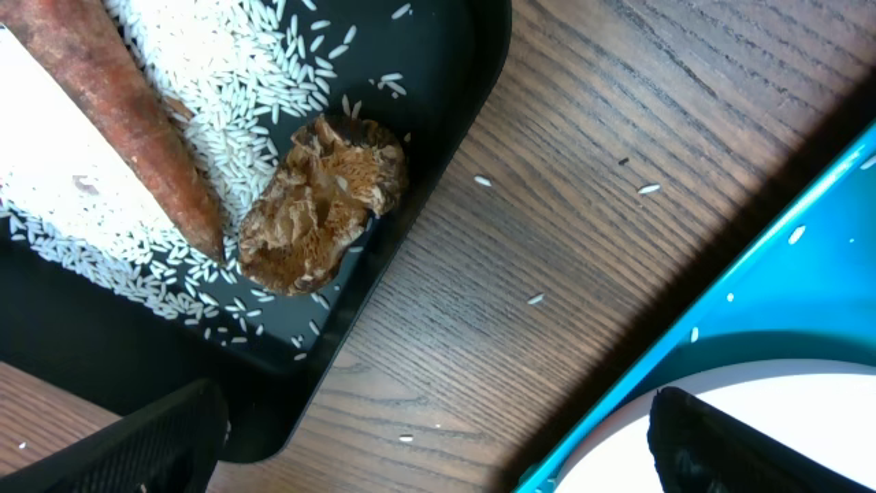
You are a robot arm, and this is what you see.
1. Could you work out how the sausage at <65, 32> must move to reach the teal tray at <786, 307>, in terms of the camera's left/right, up/down and forward/back? In centimetres, please.
right 23.1, down 8.3 and forward 3.1
2. Alignment check: must the black tray at <86, 340> move left or right in the picture to be in line with the fixed gripper?
right
3. To land on the black tray at <86, 340>, should the sausage at <65, 32> move up or down on screen?
down
4. Would the fingertips stop short of the black tray at <86, 340> with the gripper advancing 3cm?
Yes
